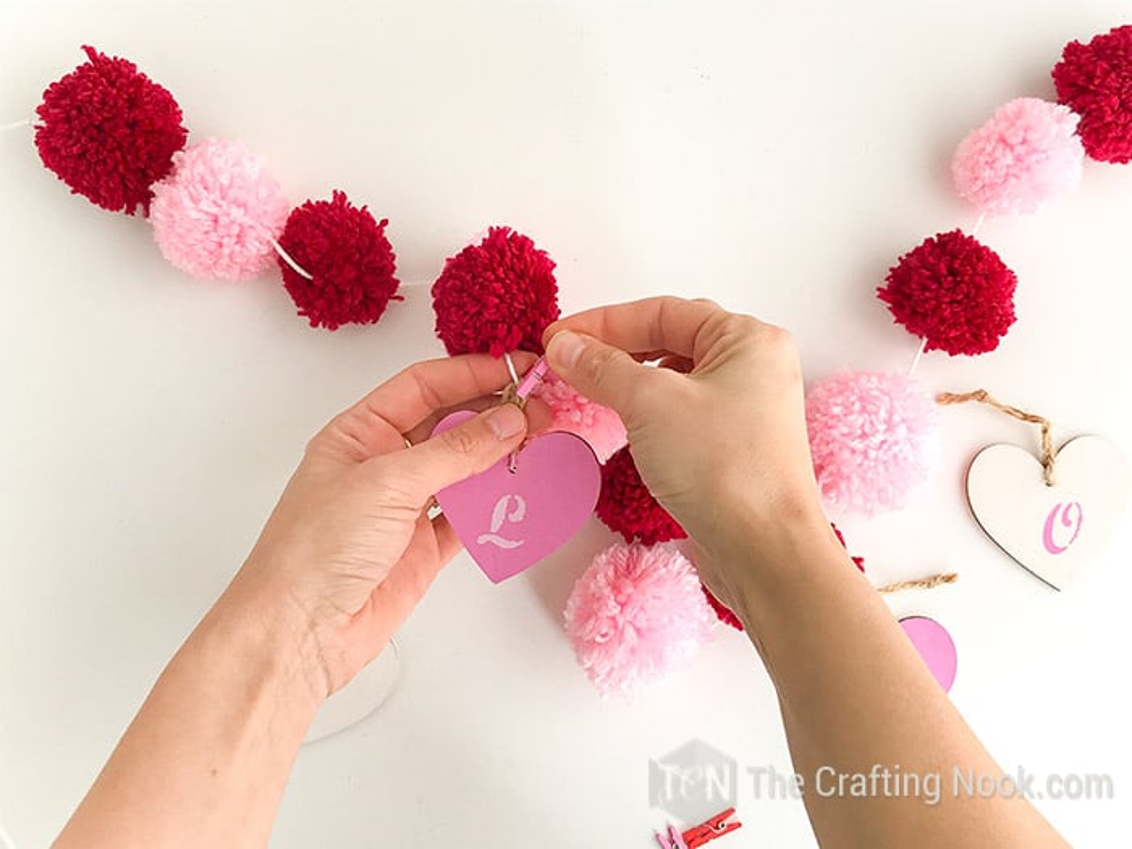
<question>the pink pom pom at column 636, row 616 how wide
I need it in cm.</question>
<answer>7.3 cm</answer>
<question>how wide would u say the red pom pom at column 109, row 133 is
I need it in cm.</question>
<answer>6.7 cm</answer>
<question>Is the wooden heart ornament at column 523, row 502's width under 3 cm?</question>
<answer>No</answer>
<question>I'm wondering how far the twine cord at column 1016, row 414 is from the pink pom pom at column 636, row 616. I need it in cm.</question>
<answer>21.4 cm</answer>
